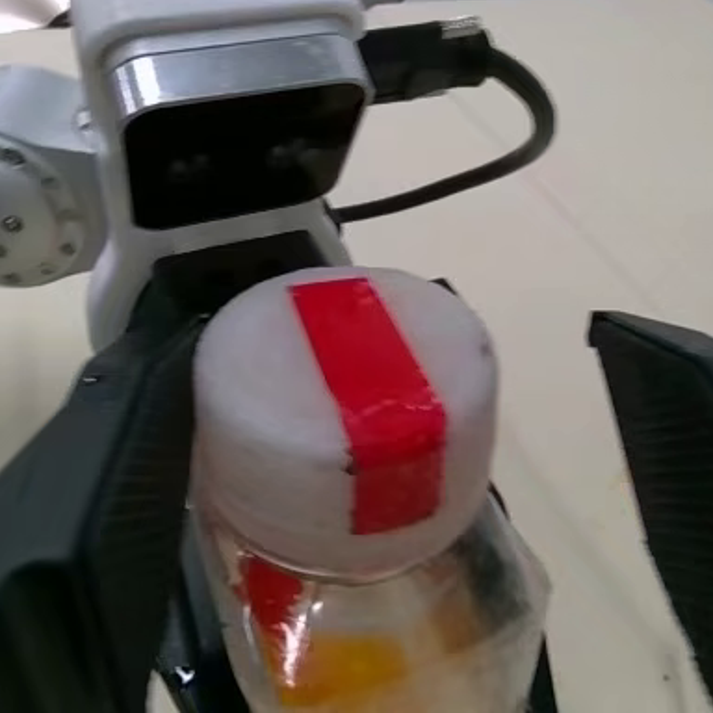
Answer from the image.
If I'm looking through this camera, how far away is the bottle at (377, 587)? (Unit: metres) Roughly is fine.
Depth: 0.09 metres.

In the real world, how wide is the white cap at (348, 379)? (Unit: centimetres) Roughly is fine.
roughly 4 centimetres

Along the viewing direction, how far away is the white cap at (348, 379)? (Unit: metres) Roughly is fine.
It's 0.09 metres away.

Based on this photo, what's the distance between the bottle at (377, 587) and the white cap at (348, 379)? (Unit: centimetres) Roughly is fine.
approx 3 centimetres

